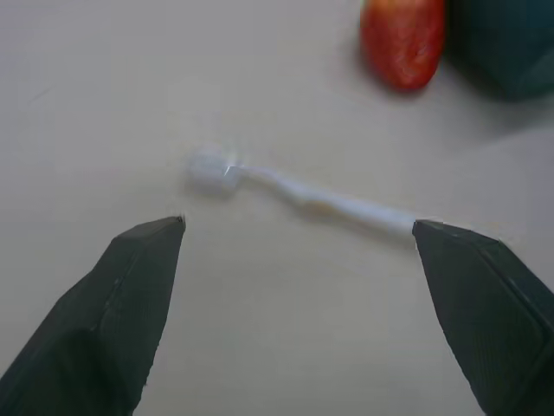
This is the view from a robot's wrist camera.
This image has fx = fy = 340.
1. Which one is less deep in the scene, the point at (113, 355) or the point at (159, 236)?
(A) the point at (159, 236)
(B) the point at (113, 355)
(B)
2. Tell me how far it is between the point at (472, 282) and the point at (486, 328).
1.0 cm
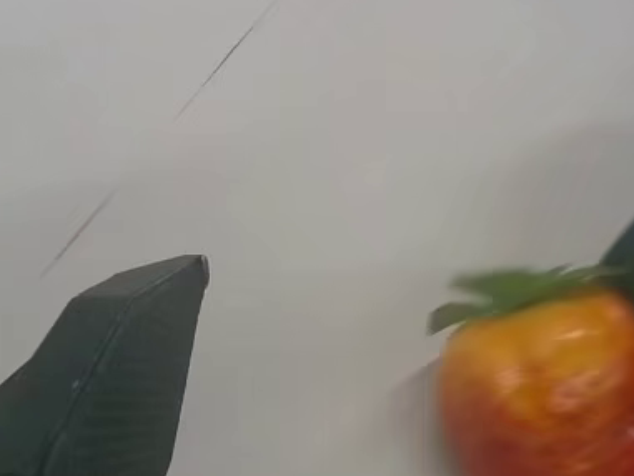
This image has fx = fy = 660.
3. Which one is less deep in the scene, the point at (152, 375) or the point at (616, 381)?
(A) the point at (152, 375)
(B) the point at (616, 381)
(A)
4. Tell me how far it is between the point at (97, 393) and the point at (596, 370).
(A) 39.1 cm
(B) 22.0 cm
(C) 12.4 cm
(D) 69.5 cm
(C)
